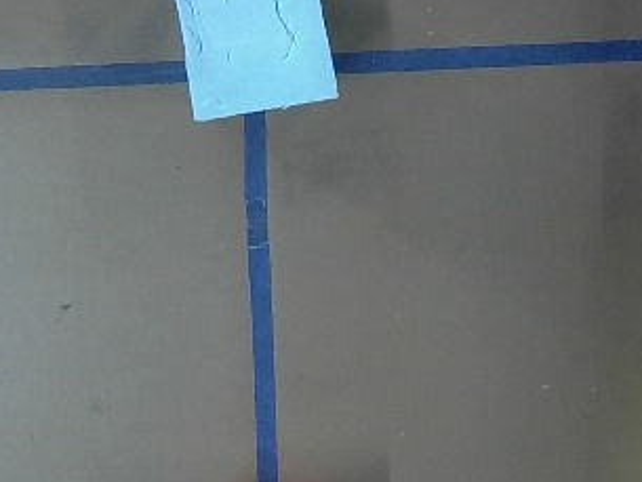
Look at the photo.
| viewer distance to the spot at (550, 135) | 0.46 m. |
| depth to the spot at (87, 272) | 0.45 m. |
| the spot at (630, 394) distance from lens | 0.49 m. |
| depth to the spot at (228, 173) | 0.45 m. |
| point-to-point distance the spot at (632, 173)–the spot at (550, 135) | 0.04 m. |
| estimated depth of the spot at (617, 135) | 0.46 m. |
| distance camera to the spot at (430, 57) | 0.44 m. |
